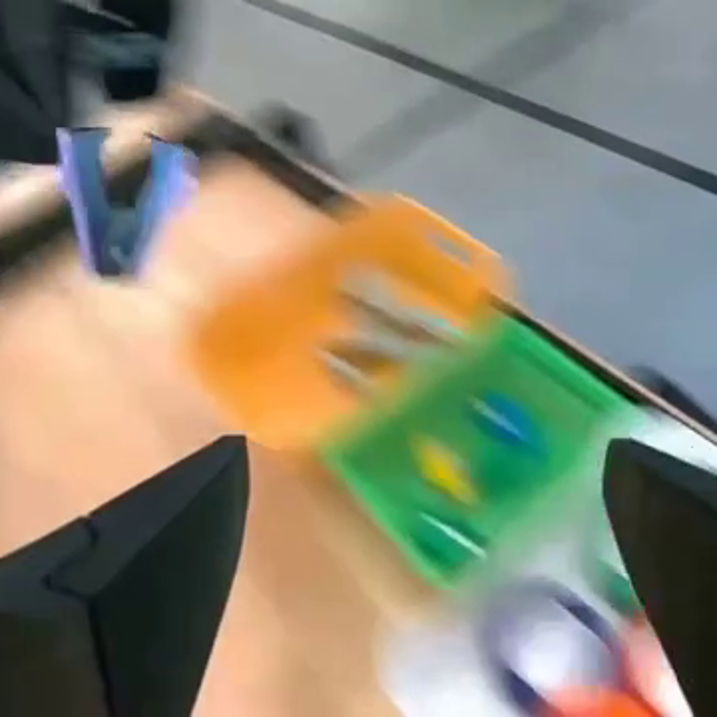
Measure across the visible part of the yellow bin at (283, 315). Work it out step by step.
Physical size ≈ 21.5 cm
Edge pixels: (222, 406), (459, 231)
Apparent size = sqrt((459 - 222)^2 + (406 - 231)^2) = 295 px
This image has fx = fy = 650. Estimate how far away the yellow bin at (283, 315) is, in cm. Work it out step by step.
Depth = focal length * physical size / apparent size = 650 * 21.5 / 295 = 47.4 cm
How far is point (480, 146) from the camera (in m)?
2.043
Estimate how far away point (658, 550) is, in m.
0.089
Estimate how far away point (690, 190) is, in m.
1.752
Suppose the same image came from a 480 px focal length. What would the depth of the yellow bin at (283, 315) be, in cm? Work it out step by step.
Depth = focal length * physical size / apparent size = 480 * 21.5 / 295 = 35.0 cm
